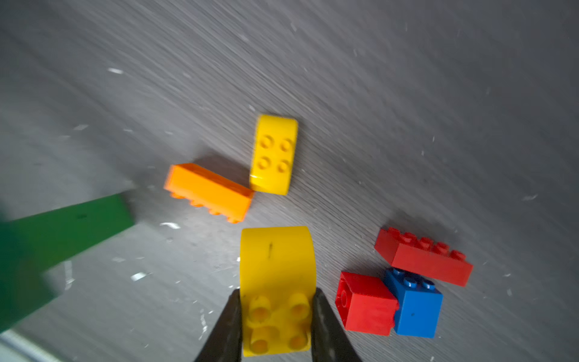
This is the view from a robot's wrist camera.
Q: I'd like to know the width of the yellow brick located at (276, 132). Give it in cm.
A: ~3.1cm
Q: Between the orange brick located at (194, 184) and the lego located at (278, 259), which is further from where the shot was taken?
A: The orange brick
Q: Can you measure the orange brick located at (194, 184) to the lego located at (278, 259) (cm)?
A: ~9.7cm
